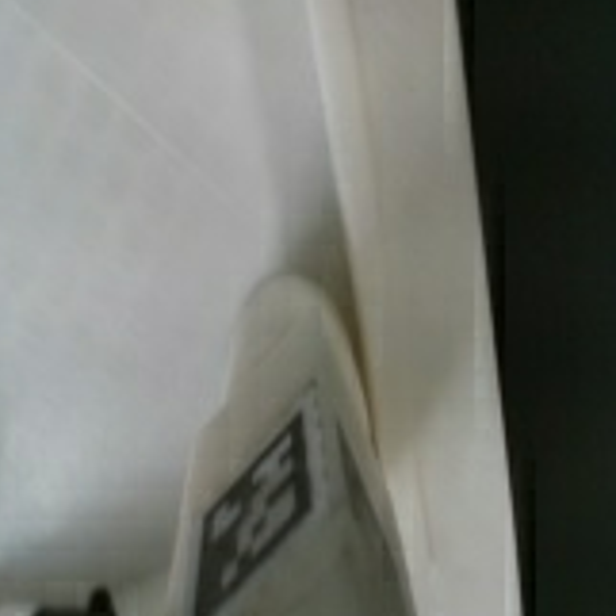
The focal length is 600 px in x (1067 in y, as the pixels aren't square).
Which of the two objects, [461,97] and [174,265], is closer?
[461,97]

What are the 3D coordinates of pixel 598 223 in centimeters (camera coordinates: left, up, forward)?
(-7.6, 1.2, 15.6)

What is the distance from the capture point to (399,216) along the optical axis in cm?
12.5

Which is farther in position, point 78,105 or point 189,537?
point 78,105

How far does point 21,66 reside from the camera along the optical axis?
14.0 cm

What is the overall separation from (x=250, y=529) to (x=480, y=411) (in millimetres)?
64

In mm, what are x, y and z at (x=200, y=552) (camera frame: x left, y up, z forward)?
(17, -22, 95)

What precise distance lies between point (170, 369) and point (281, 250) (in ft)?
0.107

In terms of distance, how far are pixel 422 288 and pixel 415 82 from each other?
0.024 m

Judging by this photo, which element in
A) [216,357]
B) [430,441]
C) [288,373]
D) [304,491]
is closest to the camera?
[304,491]

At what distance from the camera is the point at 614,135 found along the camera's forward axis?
6.02 inches

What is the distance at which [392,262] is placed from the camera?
126mm

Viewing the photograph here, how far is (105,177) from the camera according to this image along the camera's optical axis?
0.145 meters

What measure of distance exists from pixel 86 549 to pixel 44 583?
0.040ft

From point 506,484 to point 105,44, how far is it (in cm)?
10.8

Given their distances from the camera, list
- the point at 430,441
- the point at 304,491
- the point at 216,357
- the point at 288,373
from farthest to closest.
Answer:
the point at 216,357, the point at 430,441, the point at 288,373, the point at 304,491

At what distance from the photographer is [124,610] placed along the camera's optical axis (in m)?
0.154

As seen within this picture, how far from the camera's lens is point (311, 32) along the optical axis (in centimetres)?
14.3

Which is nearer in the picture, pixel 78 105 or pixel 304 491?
pixel 304 491

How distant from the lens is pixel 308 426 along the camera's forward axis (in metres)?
0.096

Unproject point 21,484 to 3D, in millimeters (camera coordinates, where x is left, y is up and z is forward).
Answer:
(72, -25, 155)

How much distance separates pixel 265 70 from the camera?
14.4cm

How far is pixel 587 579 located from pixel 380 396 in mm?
84
